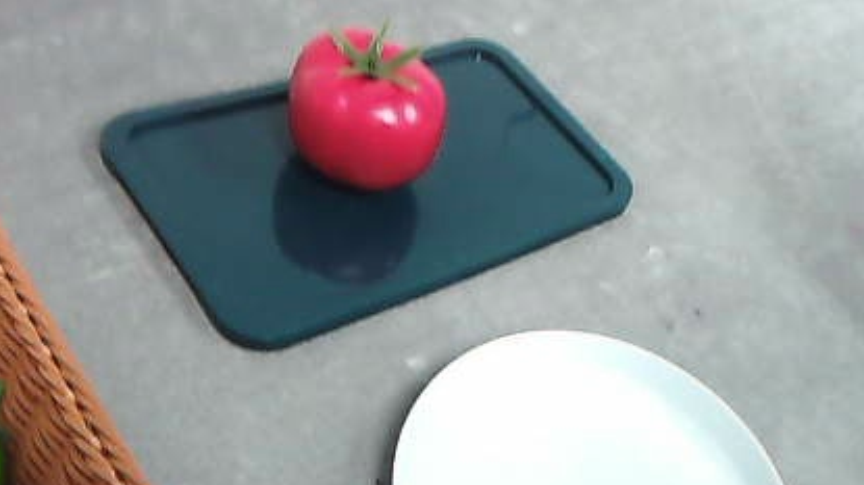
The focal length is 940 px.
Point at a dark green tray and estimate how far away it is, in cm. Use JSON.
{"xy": [286, 254], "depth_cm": 48.1}
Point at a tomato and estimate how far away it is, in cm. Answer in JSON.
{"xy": [365, 98], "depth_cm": 48.4}
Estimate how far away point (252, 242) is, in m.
0.481
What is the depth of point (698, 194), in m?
0.610
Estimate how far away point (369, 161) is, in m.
0.499
